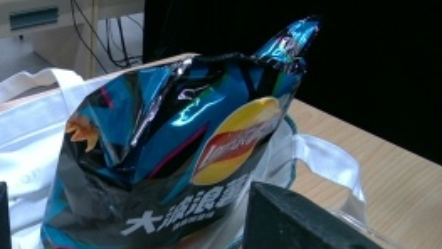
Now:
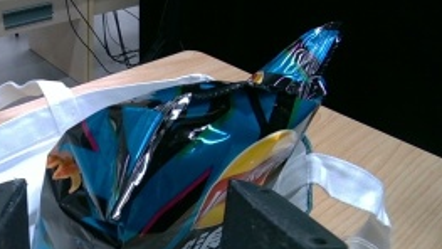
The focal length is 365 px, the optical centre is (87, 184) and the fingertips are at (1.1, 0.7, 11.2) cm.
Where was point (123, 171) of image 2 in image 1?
[137, 120]
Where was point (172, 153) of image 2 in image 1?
[176, 110]
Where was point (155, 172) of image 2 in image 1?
[163, 123]
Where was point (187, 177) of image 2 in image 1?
[188, 129]
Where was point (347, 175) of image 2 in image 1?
[326, 154]
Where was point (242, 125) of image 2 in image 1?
[235, 89]
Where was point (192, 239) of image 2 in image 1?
[190, 195]
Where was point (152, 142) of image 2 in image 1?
[161, 91]
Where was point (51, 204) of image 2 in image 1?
[69, 163]
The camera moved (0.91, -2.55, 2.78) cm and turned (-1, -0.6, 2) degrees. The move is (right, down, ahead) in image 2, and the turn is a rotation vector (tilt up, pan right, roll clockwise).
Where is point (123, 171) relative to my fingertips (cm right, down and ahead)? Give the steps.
Same point in image 1: (137, 120)
Lens distortion: small
Without the rotation = (137, 120) rotated by (1, 0.6, -2) degrees = (139, 112)
Shift in y = 112 − 171 = -59 px
Pixels from centre = 112 − 184 = -72 px
Depth = (focal length × move down − pixels from centre × move ahead) / shift = (365 × (-2.55) − (-72) × 2.78) / (-59) = (-930.75 − (-200.16)) / (-59) = -730.59 / (-59) = 12.4 cm
Right of the camera = (x − centre x) × depth / focal length = (123 − 87) × 12.4 / 365 = 1.2 cm
Down from the camera = (y − centre y) × depth / focal length = (171 − 184) × 12.4 / 365 = -0.4 cm
From the fingertips = (right, down, depth) − fingertips = (1.2, -0.4, 12.4) − (1.1, 0.7, 11.2) = (0.1, -1.1, 1.2) cm
Between the fingers? maybe
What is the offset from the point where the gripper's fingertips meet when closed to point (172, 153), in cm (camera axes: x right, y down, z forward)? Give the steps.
Same point in image 1: (176, 110)
Lens distortion: small
Without the rotation = (176, 110) rotated by (1, 0.6, -2) degrees = (178, 100)
Shift in y = 100 − 153 = -53 px
Pixels from centre = 100 − 184 = -84 px
Depth = (focal length × move down − pixels from centre × move ahead) / shift = (365 × (-2.55) − (-84) × 2.78) / (-53) = (-930.75 − (-233.52)) / (-53) = -697.23 / (-53) = 13.2 cm
Right of the camera = (x − centre x) × depth / focal length = (172 − 87) × 13.2 / 365 = 3.1 cm
Down from the camera = (y − centre y) × depth / focal length = (153 − 184) × 13.2 / 365 = -1.1 cm
From the fingertips = (right, down, depth) − fingertips = (3.1, -1.1, 13.2) − (1.1, 0.7, 11.2) = (2.0, -1.8, 2.0) cm
Between the fingers? no
